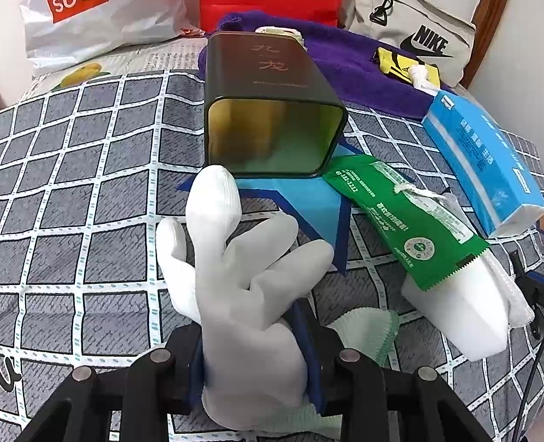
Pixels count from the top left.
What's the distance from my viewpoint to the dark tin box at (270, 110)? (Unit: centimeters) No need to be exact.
I'd say 13 cm.
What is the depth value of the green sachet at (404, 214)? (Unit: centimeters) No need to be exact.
Close to 14 cm.
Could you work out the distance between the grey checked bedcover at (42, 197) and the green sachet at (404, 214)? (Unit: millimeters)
My estimate is 240 mm.
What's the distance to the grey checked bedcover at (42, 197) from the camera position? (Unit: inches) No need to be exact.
5 in or so.
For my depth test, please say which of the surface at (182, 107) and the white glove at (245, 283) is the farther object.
I think the surface at (182, 107).
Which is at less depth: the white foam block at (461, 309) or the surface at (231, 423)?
It looks like the surface at (231, 423) is nearer.
